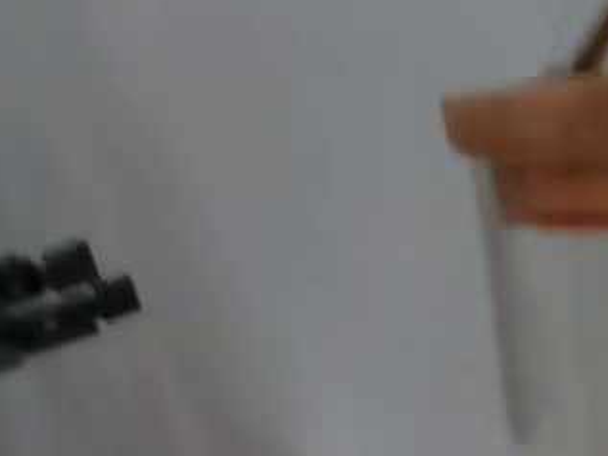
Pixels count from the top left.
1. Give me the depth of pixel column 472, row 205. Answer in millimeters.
690
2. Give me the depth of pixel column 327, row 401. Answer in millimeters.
891
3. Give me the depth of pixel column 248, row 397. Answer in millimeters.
998
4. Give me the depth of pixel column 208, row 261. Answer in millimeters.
1007
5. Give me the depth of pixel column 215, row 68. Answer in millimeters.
917
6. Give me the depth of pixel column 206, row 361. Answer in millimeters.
1051
